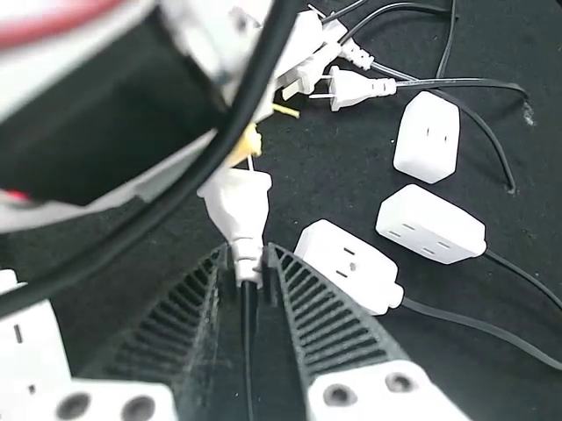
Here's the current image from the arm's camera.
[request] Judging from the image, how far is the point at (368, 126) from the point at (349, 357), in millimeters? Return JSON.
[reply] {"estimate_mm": 181}
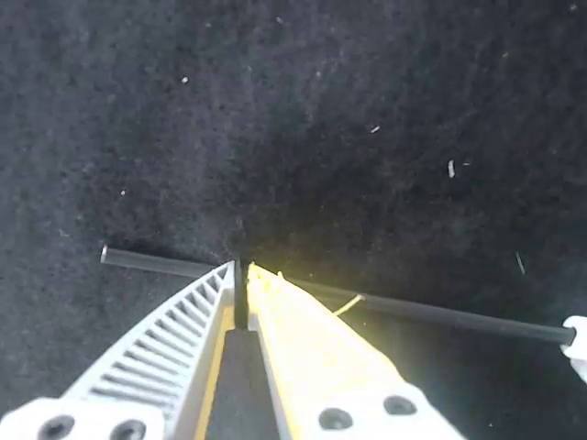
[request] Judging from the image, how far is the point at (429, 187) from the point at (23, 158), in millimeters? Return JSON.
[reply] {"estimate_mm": 100}
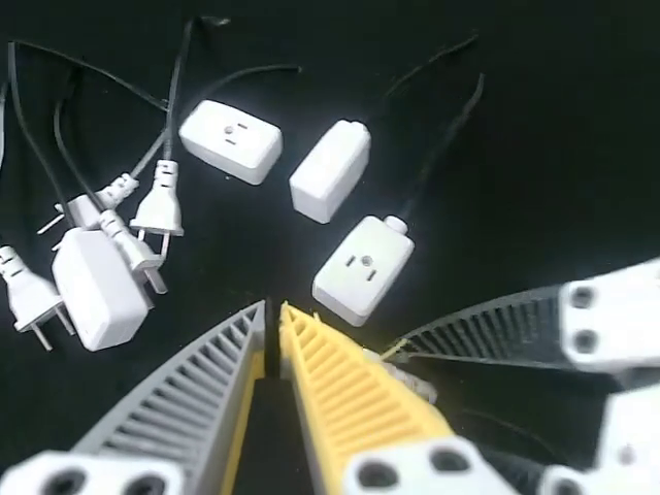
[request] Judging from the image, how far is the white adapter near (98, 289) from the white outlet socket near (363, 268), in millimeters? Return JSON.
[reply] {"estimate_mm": 116}
